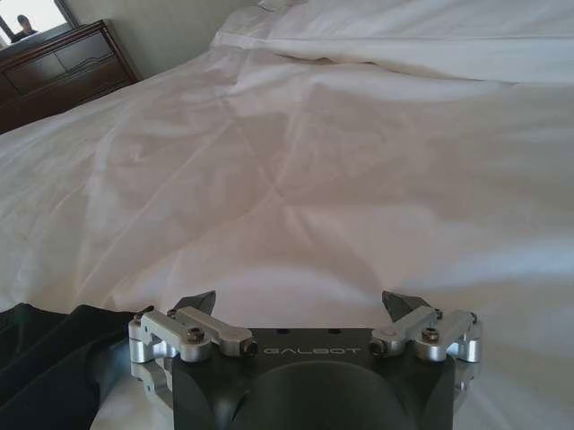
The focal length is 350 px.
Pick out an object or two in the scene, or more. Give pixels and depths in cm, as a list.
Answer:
- clothes (45, 363): 25.7 cm

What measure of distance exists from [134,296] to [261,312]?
133 millimetres

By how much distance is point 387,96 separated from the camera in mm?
438

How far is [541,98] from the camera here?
302mm

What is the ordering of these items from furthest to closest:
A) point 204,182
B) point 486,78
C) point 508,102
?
point 204,182 > point 486,78 > point 508,102

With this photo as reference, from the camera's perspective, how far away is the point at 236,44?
113.7 cm

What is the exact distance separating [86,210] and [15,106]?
269.2 cm

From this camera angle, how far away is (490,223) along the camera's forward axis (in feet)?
0.711

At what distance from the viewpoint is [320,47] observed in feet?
2.132

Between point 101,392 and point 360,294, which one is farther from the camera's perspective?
point 101,392

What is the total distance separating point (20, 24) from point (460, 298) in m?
3.530

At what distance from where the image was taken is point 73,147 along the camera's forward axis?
2.541 ft

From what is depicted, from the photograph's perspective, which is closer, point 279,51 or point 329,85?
point 329,85

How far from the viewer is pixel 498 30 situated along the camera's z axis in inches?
13.39

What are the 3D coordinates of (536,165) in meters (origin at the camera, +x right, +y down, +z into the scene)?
(0.176, -0.037, 0.242)

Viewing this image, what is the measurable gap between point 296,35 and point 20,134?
960 millimetres

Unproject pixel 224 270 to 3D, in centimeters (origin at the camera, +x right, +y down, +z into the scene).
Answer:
(-4.4, 4.0, 26.8)

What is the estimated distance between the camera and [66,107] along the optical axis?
101.27 inches
